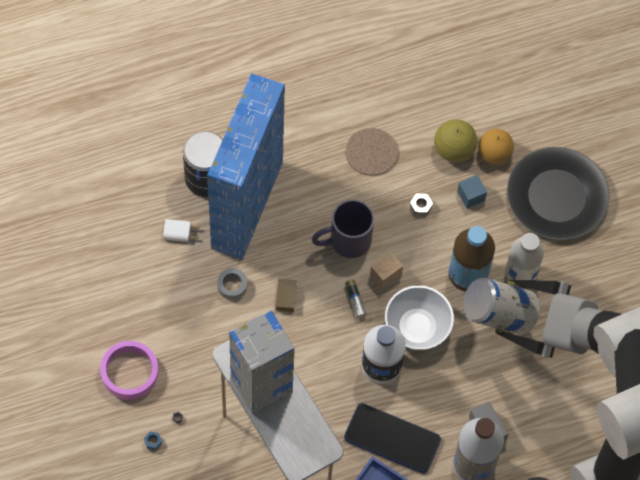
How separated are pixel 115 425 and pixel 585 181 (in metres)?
0.904

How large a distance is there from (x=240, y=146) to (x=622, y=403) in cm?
76.1

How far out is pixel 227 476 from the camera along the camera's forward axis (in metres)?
3.408

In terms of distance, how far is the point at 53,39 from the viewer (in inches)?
146.77

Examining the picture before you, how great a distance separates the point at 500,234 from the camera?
11.799 feet

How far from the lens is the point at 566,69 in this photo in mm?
3731

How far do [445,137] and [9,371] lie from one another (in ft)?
2.721

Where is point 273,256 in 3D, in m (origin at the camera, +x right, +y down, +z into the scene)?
(-0.078, 0.028, 3.568)

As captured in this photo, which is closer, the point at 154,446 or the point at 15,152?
the point at 154,446

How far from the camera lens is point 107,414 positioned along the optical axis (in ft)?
11.304

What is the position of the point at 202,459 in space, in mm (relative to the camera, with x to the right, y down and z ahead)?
(-189, 354, 3418)

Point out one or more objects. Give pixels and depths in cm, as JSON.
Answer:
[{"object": "box", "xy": [246, 166], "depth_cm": 332.0}, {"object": "bottle", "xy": [383, 354], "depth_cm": 338.6}]

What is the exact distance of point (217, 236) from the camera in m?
3.514

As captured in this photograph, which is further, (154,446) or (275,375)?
(154,446)

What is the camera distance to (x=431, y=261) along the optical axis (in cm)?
357.2

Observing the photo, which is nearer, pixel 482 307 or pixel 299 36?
pixel 482 307

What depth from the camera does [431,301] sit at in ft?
11.561

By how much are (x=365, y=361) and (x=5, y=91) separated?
0.808 meters
